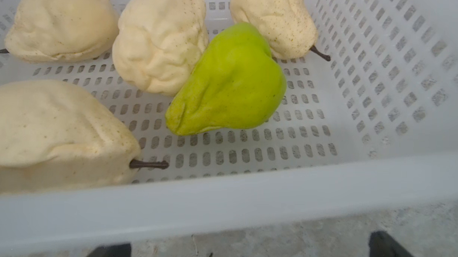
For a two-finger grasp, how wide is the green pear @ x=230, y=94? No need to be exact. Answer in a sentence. That'd be about 0.06 meters.
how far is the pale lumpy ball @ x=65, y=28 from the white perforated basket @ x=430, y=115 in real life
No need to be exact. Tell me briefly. Roughly 0.27 meters.
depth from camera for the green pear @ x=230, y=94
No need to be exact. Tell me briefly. 0.17 meters or so.
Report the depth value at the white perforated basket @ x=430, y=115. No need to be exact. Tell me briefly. Approximately 0.14 meters.
